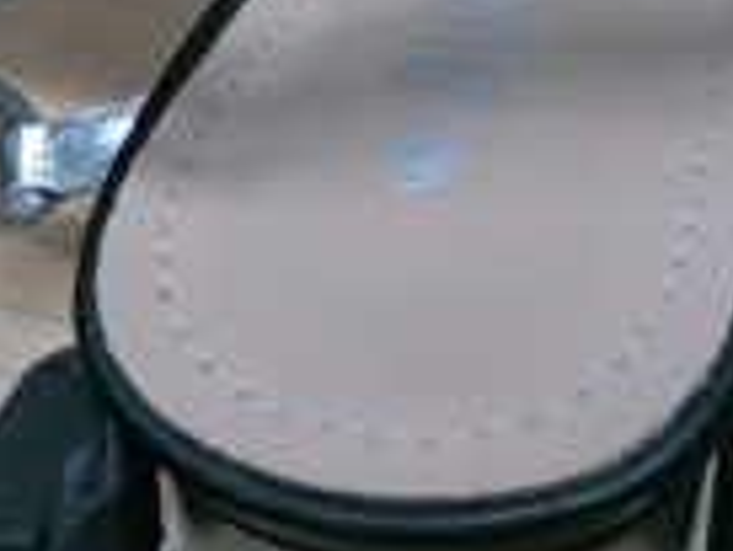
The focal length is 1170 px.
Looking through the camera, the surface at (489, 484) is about 7 cm away.
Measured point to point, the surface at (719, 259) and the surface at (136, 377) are 4 cm apart.
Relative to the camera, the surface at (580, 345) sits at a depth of 7 cm.
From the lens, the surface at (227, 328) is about 8 cm away.
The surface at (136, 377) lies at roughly 8 cm from the camera.
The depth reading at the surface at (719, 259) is 8 cm.
